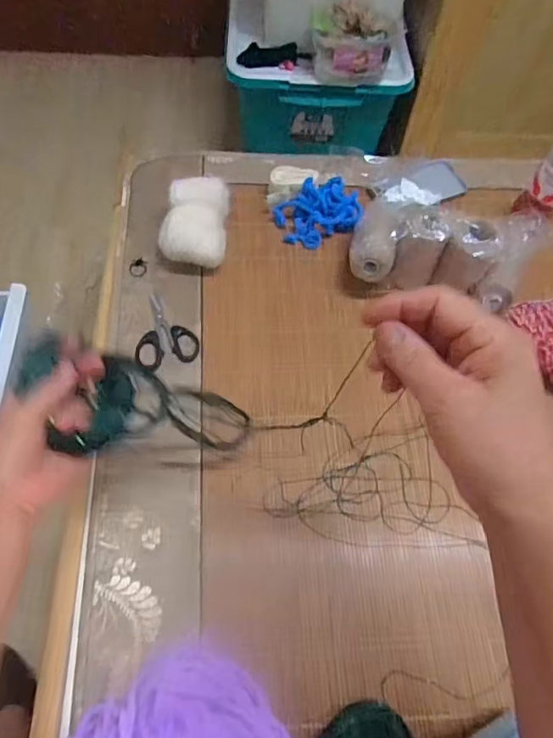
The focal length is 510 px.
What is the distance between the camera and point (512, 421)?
0.24 m

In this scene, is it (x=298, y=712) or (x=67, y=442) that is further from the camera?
(x=298, y=712)

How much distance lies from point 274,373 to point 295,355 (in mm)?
37

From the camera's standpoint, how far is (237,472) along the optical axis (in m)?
0.57

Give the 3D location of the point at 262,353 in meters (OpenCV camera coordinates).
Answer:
(-0.018, -0.020, 0.646)

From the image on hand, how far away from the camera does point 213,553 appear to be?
1.724 feet

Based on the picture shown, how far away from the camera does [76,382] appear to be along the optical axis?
0.40 m

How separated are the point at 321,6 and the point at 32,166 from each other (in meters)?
1.00

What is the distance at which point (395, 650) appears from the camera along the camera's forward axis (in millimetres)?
497

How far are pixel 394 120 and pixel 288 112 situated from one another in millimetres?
280

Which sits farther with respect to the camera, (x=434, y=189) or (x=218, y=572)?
(x=434, y=189)

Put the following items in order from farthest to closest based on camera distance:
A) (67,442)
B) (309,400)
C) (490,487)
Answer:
1. (309,400)
2. (67,442)
3. (490,487)

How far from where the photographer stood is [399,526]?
548 mm

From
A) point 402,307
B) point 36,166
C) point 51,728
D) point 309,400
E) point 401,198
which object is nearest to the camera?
point 402,307

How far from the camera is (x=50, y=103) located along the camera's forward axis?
162.8cm

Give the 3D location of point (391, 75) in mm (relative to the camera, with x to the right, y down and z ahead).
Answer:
(294, -749, 1296)

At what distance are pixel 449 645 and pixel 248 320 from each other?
0.43 metres

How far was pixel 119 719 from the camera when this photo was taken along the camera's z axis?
0.41m

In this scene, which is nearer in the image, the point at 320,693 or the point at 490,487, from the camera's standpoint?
the point at 490,487

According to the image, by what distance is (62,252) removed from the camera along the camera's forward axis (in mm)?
1356

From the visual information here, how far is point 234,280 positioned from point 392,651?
0.48 meters

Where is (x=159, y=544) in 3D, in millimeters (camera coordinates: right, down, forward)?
(-122, 182, 528)

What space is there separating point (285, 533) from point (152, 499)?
148 millimetres
